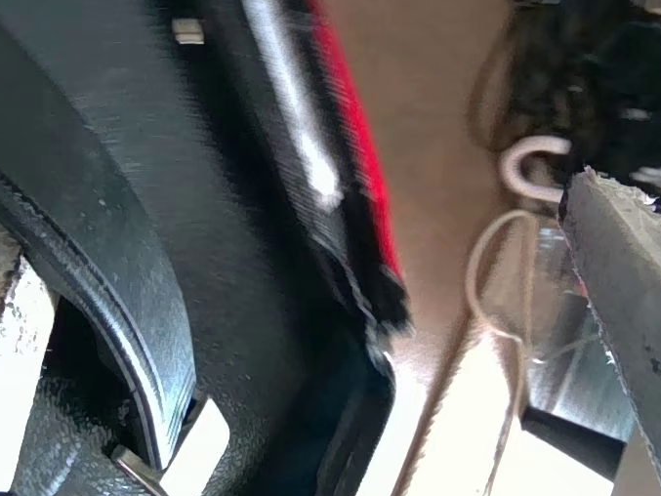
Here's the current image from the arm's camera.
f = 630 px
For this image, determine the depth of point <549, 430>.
Approximately 79.3 cm.
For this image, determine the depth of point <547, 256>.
Approximately 70.6 cm.
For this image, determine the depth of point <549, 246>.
Approximately 69.4 cm.
